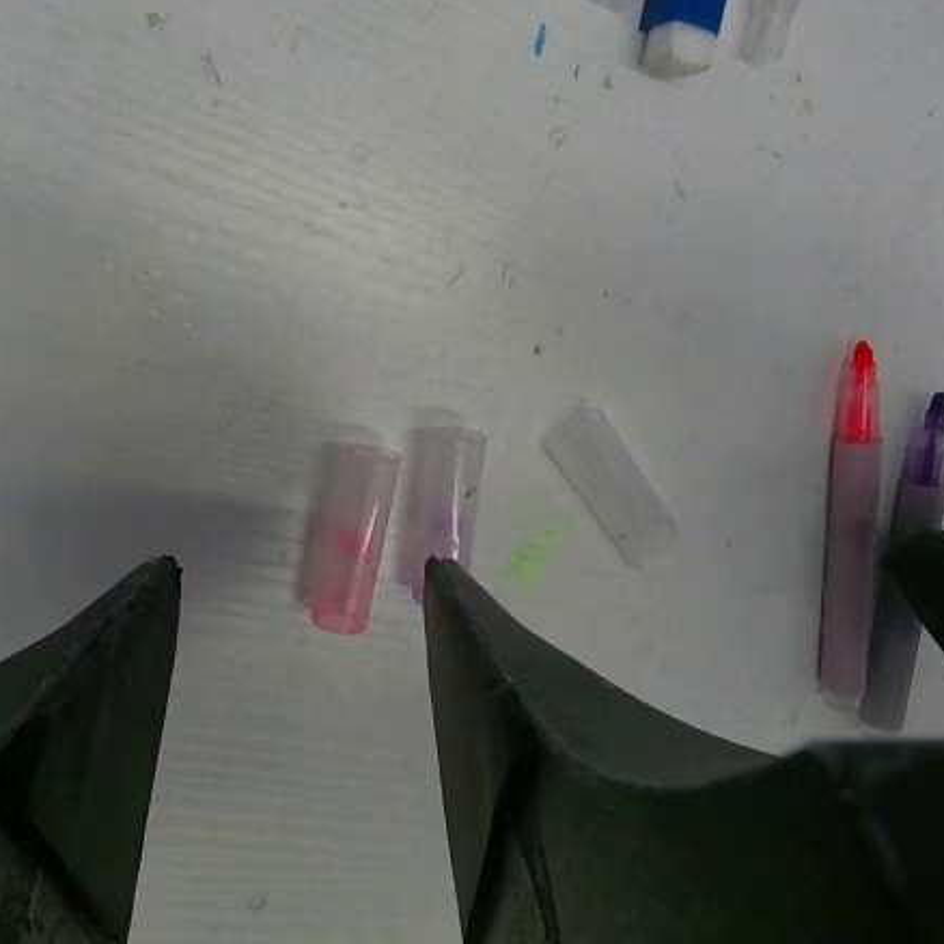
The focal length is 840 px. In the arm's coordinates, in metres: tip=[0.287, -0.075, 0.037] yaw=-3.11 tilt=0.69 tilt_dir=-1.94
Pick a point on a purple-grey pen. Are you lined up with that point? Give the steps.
Purple-grey pen: pixel (921, 501)
Spot straight below the gripper: (268, 523)
Error right in the image ≈ 0.183 m
Error up in the image ≈ -0.010 m (measured parallel to the ground, though from here the point appears above the landing spot)
Image right, in the arm's axes = (cos(yaw), sin(yaw)) = (cos(-3.11), sin(-3.11)) = (-1.000, -0.032)
Image up, in the arm's axes = (-sin(yaw), cos(yaw)) = (0.032, -1.000)
Move = error right × image right + error up × image up = 0.183 × (-1.000, -0.032) + (-0.010) × (0.032, -1.000) = (-0.183, 0.004) m
Target = tip + move = (0.287, -0.075) + (-0.183, 0.004) = (0.104, -0.071) m
Length of the move = √((-0.183)² + 0.004²) = 0.183 m
Lined up (within 0.02 m)? 0.183 ≥ 0.02, so no
